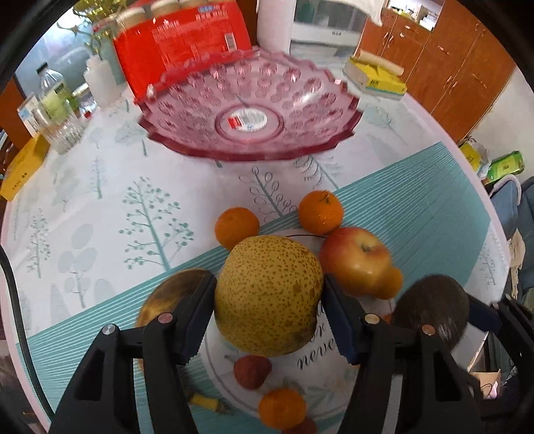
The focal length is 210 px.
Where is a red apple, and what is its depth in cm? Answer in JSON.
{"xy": [355, 264], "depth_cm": 14.3}
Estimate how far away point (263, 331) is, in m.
0.089
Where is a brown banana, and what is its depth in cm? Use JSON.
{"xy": [170, 294], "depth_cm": 15.0}
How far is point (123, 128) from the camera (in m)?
0.258
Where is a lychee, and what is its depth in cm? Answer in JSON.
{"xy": [252, 371], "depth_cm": 13.1}
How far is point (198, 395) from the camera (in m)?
0.130
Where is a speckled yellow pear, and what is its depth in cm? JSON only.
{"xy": [269, 295], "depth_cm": 9.0}
